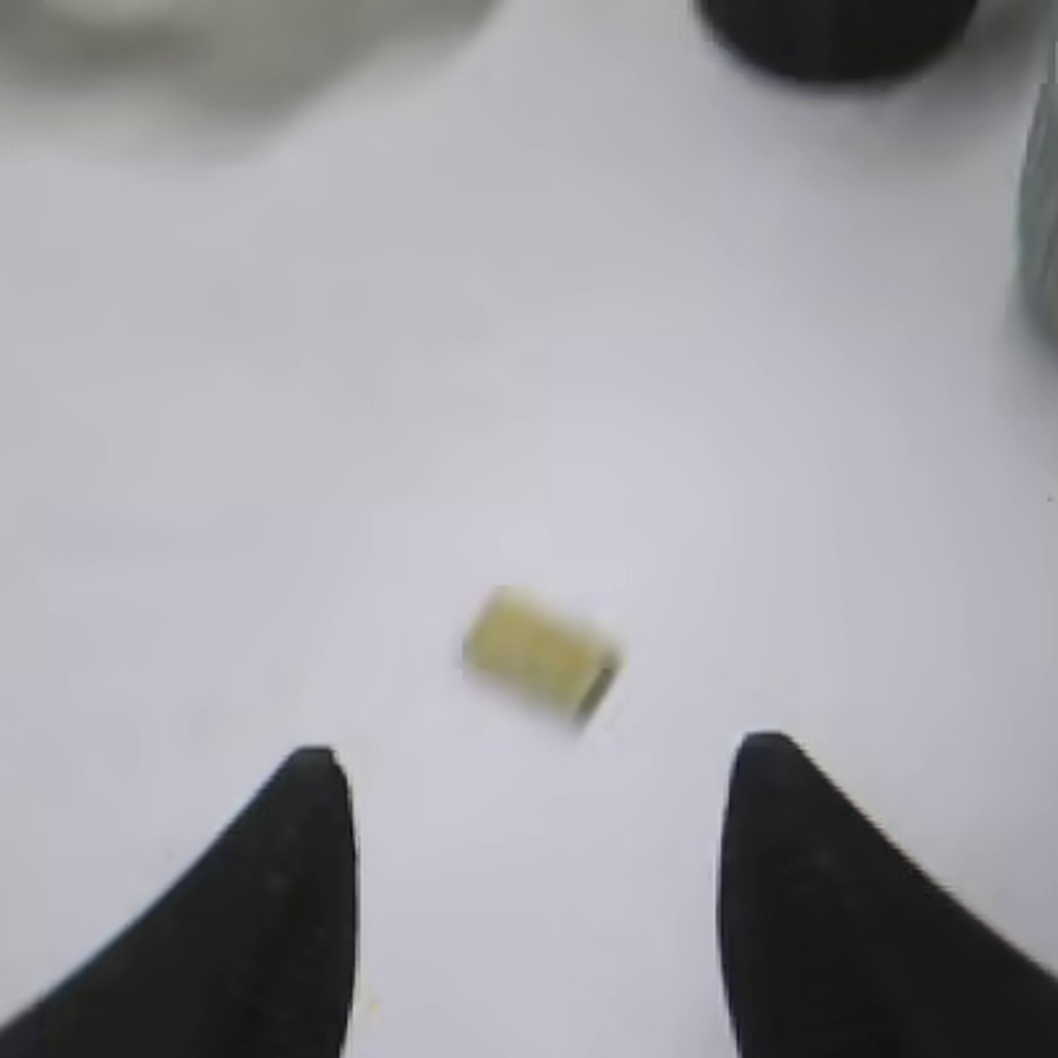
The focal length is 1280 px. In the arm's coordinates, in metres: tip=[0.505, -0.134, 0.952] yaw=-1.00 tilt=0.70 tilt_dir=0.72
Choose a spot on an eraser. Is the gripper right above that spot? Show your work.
Eraser: pixel (542, 657)
Going straight down, the gripper lands at: (623, 889)
Gap right in the picture ≈ -0.018 m
Gap up in the picture ≈ 0.055 m
Picture right, in the arm's axes = (cos(yaw), sin(yaw)) = (cos(-1.00), sin(-1.00)) = (0.540, -0.841)
Picture up, in the arm's axes = (-sin(yaw), cos(yaw)) = (0.841, 0.540)
Move = gap right × picture right + gap up × picture up = -0.018 × (0.540, -0.841) + 0.055 × (0.841, 0.540) = (0.037, 0.045) m
New position = tip + move = (0.505, -0.134) + (0.037, 0.045) = (0.542, -0.089) m
Length of the move = √(0.037² + 0.045²) = 0.058 m
Lined up (within 0.02 m)? 0.058 ≥ 0.02, so no
